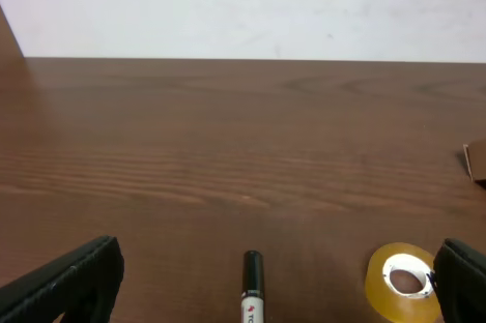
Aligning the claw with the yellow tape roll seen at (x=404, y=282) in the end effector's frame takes 0.098 meters right and 0.136 meters down.
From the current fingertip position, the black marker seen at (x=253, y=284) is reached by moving 0.015 meters left, 0.126 meters down and 0.097 meters forward.
